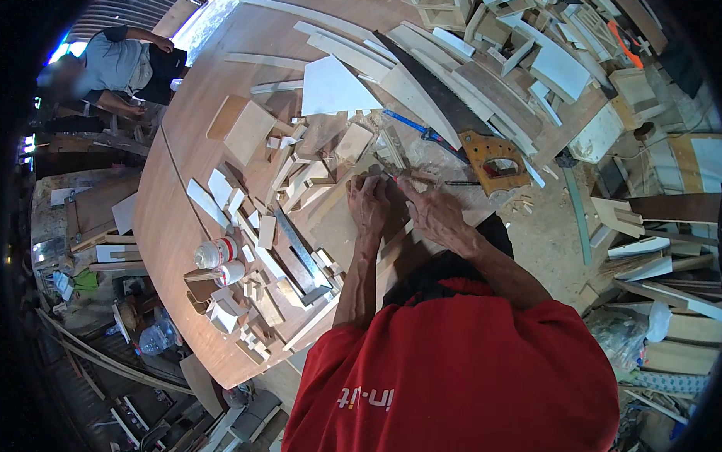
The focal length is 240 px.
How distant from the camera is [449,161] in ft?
1.550

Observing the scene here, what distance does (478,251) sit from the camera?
0.341m

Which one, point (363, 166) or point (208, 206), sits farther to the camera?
point (208, 206)

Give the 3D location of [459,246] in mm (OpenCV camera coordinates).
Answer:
(158, 32, 357)

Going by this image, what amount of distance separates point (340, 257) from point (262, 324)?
0.411 m

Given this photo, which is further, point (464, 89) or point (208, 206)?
point (208, 206)

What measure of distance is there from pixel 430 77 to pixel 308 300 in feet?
2.010

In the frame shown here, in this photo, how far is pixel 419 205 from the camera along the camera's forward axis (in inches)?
15.20

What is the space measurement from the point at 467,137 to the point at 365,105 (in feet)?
0.788

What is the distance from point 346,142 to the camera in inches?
20.72

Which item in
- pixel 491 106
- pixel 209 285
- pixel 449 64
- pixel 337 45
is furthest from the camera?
pixel 209 285

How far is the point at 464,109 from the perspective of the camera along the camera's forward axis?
40.5 centimetres

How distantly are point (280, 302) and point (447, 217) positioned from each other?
0.542 meters

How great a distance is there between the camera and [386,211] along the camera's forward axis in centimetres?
46.3

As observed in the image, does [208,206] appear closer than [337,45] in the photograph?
No

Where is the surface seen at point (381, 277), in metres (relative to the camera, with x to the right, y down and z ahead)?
(0.047, 0.121, 0.547)

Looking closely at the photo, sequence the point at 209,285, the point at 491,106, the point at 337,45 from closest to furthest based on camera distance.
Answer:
1. the point at 491,106
2. the point at 337,45
3. the point at 209,285

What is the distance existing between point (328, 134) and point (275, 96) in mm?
224

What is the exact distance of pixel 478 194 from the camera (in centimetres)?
46.1

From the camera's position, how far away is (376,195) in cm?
47.2

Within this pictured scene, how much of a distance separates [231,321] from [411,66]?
877mm

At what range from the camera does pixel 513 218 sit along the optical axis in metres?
1.110

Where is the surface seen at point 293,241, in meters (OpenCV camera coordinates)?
(-0.176, 0.039, 0.601)
